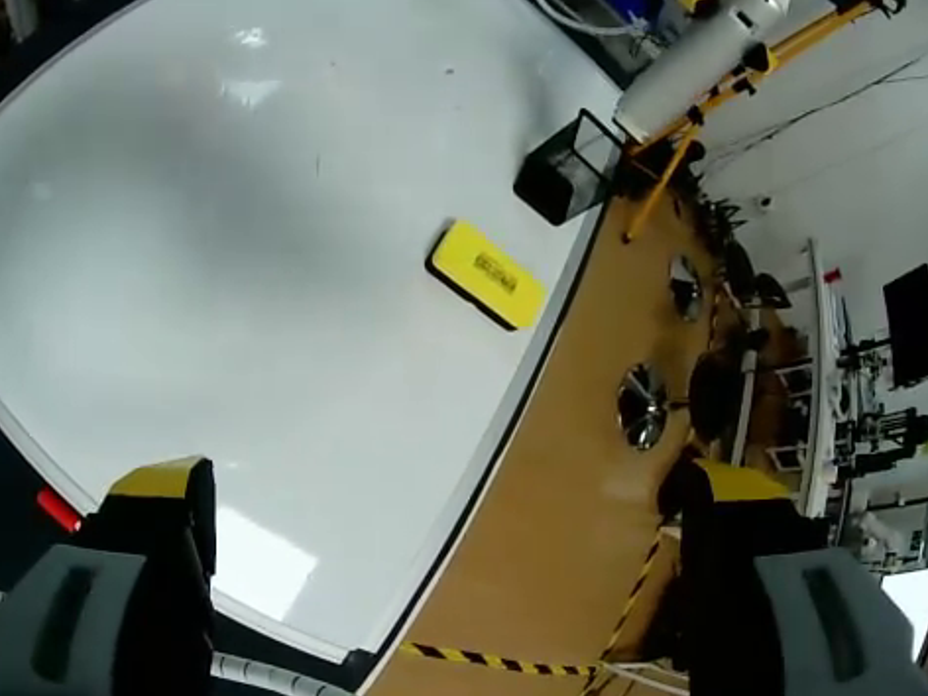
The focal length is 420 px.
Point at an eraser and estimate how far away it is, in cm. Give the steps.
Location: (488, 274)
Endpoints: (439, 240), (538, 314)
Apparent span = sqrt((538 - 439)^2 + (314 - 240)^2) = 124 px
Physical span ≈ 11.4 cm
Depth = focal length * physical span / apparent span = 420 * 11.4 / 124 = 38.6 cm
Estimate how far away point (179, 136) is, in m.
0.281
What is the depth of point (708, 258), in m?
2.280
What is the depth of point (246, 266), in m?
0.289
